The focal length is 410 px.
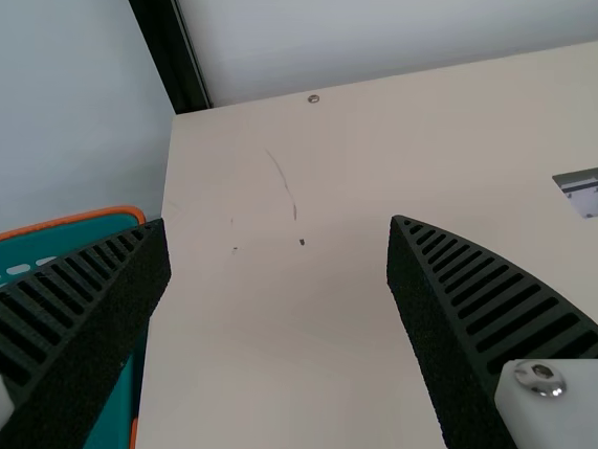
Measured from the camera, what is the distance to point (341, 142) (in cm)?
42.7

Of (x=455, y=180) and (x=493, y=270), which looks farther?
(x=455, y=180)

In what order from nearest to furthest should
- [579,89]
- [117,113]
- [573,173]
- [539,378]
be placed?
[539,378] < [573,173] < [579,89] < [117,113]

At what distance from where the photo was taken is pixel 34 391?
7.0 centimetres

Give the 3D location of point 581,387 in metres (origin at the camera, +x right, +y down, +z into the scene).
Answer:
(0.045, 0.026, 0.064)

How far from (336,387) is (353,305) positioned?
6.3cm

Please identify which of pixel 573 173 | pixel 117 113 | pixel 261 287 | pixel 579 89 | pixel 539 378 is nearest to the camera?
pixel 539 378

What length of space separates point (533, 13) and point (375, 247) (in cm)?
40.6

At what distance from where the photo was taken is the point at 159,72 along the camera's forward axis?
1.491 ft

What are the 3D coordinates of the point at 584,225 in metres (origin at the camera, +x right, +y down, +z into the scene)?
(0.234, 0.001, 0.329)

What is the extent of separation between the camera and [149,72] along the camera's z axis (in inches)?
19.55

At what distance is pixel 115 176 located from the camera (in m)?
0.61

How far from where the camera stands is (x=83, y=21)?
442mm

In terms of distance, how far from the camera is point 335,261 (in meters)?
0.34

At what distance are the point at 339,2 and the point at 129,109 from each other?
295 mm

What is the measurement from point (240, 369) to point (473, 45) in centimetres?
49.4

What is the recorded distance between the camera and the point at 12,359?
0.243ft

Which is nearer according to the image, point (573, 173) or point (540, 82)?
point (573, 173)

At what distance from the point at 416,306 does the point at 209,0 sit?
44.6 centimetres

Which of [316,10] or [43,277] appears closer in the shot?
[43,277]

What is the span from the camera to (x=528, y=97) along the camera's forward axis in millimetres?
442

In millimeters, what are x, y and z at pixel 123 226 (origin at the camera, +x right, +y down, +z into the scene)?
(-202, 2, 469)

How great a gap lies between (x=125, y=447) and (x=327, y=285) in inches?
7.29
